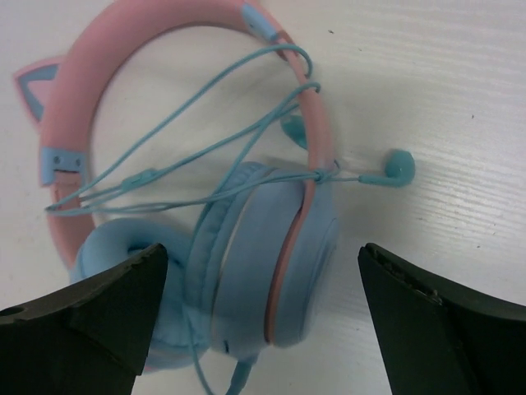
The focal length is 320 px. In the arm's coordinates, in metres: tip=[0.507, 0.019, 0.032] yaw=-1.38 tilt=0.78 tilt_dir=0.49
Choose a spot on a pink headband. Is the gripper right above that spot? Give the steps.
Pink headband: at (128, 24)
Going straight down, the gripper lands at: (262, 250)
Error right in the image ≈ -0.088 m
Error up in the image ≈ 0.123 m
Image right, in the arm's axes = (cos(yaw), sin(yaw)) = (cos(-1.38), sin(-1.38)) = (0.190, -0.982)
Image up, in the arm's axes = (-sin(yaw), cos(yaw)) = (0.982, 0.190)
Move = error right · image right + error up · image up = -0.088 · (0.190, -0.982) + 0.123 · (0.982, 0.190) = (0.104, 0.110) m
Target = tip + move = (0.507, 0.019) + (0.104, 0.110) = (0.611, 0.129) m
Distance to move = √(0.104² + 0.110²) = 0.151 m
Lined up (within 0.02 m)? 0.151 ≥ 0.02, so no
